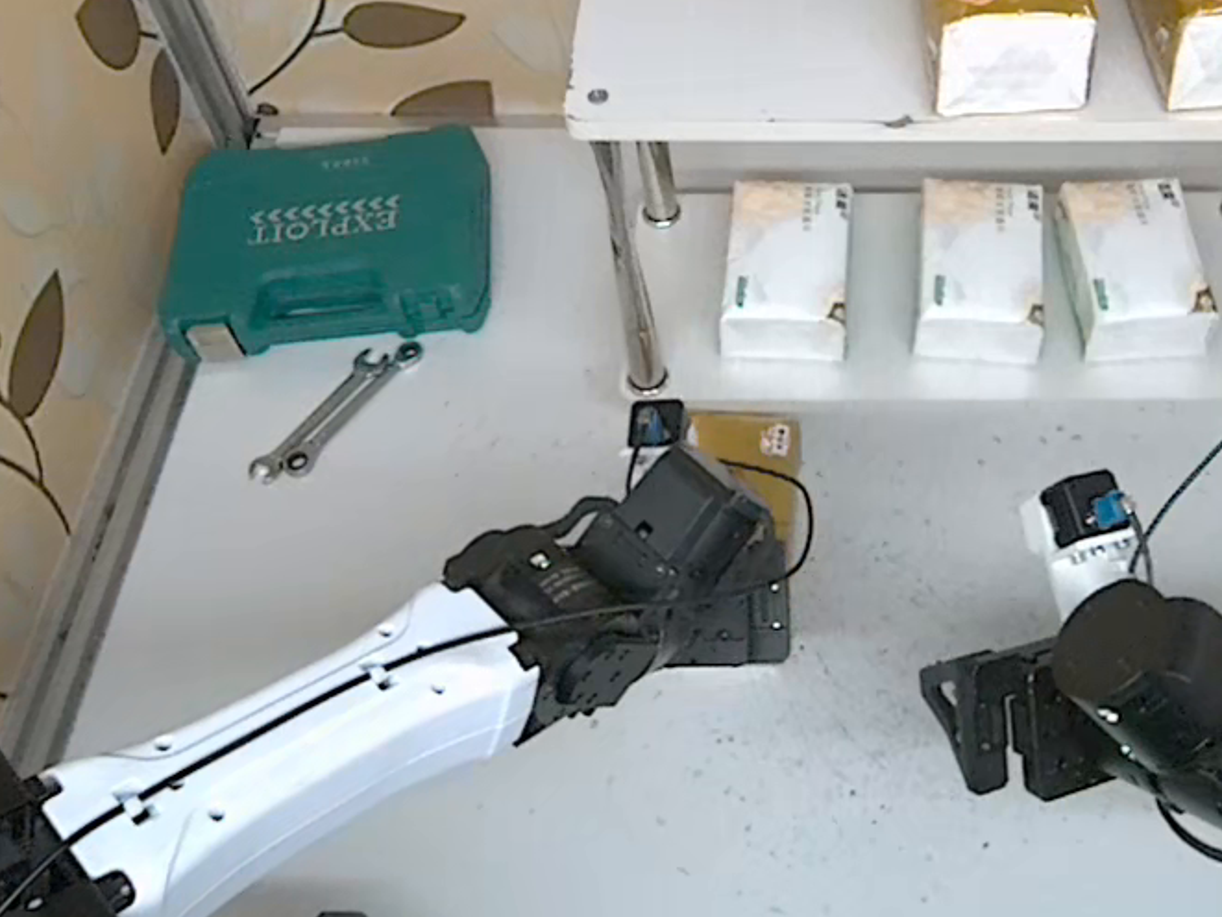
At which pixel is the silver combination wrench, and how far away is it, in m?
(291, 459), 1.012 m
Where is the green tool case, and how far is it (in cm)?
(381, 235), 108.8 cm
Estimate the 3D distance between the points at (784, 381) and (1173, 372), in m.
0.28
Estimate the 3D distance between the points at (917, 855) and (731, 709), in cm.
14.9
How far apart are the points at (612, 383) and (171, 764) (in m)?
0.53
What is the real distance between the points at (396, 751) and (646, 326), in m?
0.44
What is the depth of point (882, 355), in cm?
99.7
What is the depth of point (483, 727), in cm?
55.1
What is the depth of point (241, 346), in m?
1.05
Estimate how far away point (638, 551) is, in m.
0.64
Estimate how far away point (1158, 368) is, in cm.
98.3
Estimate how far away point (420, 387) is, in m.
1.07
